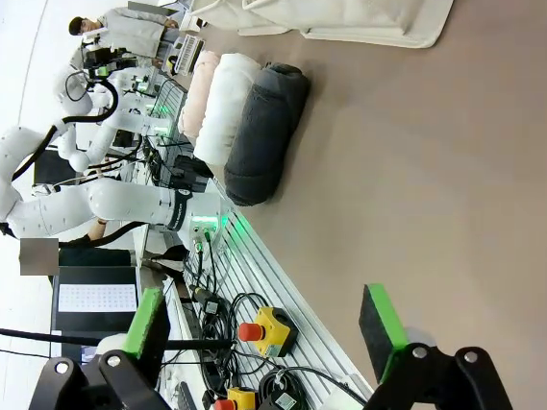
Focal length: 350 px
Camera-to-pixel <251, 392> range? -> 71.2 centimeters
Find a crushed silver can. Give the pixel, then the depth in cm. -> Not in the image
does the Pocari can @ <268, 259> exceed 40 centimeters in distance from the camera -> Not visible
Locate a yellow emergency-stop box and estimate the distance from the camera (cm). -> <268, 325>, 64.6 centimeters
